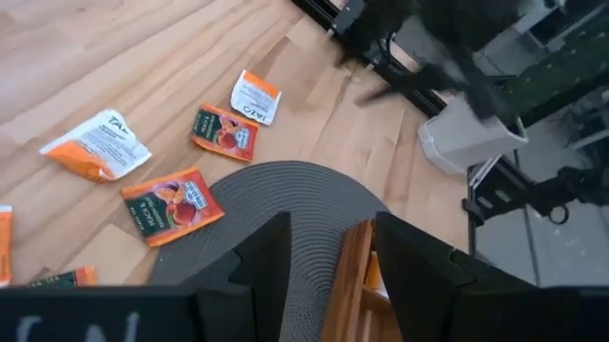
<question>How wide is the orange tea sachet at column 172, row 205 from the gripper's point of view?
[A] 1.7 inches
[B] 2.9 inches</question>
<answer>B</answer>
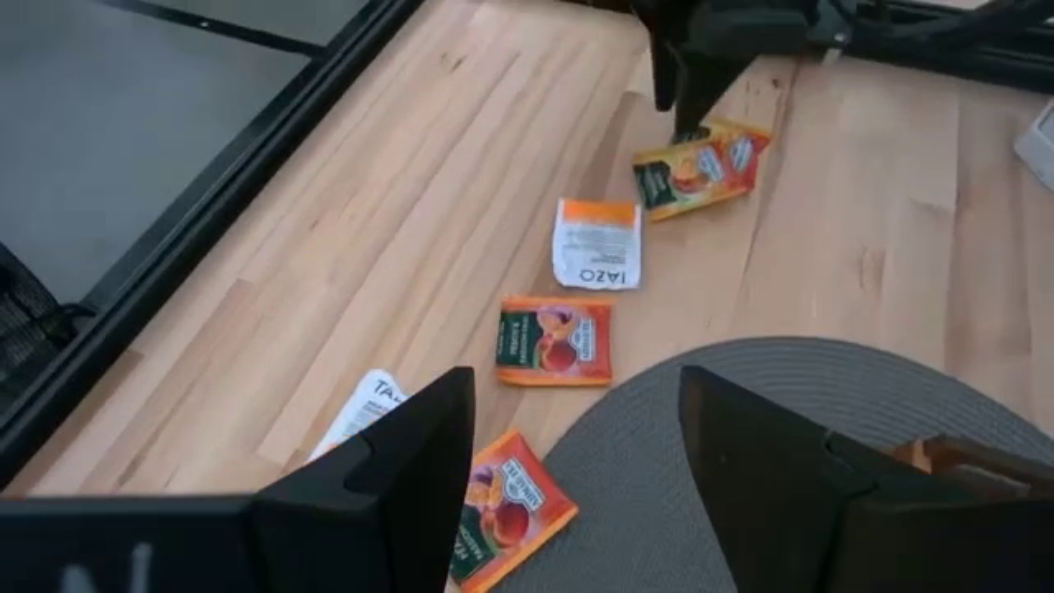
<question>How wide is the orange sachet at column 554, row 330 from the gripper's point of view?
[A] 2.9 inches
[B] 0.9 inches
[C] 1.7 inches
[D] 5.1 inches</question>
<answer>A</answer>
